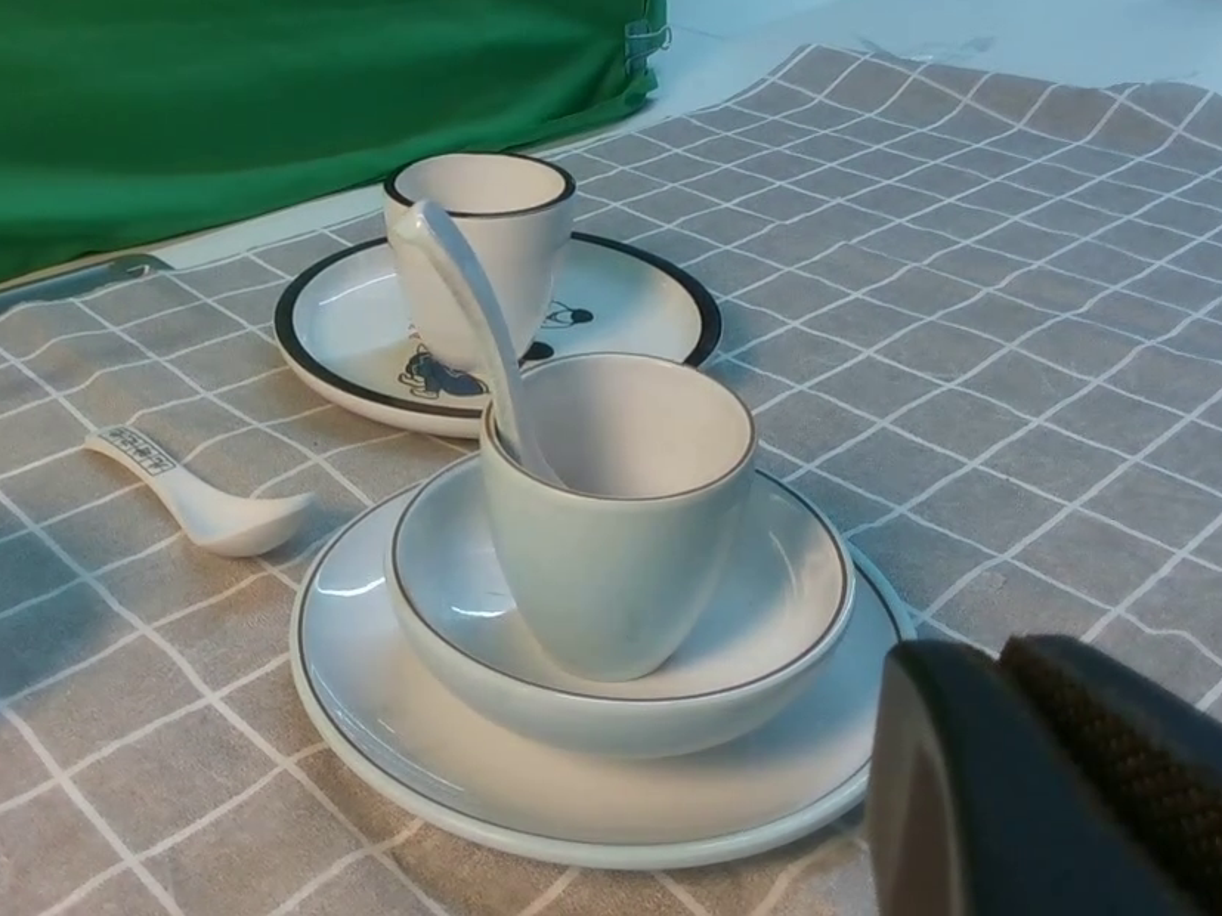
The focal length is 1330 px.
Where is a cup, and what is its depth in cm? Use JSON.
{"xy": [613, 544], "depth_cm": 33.8}
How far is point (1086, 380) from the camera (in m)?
0.563
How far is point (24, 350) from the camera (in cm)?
58.8
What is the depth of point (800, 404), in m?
0.548
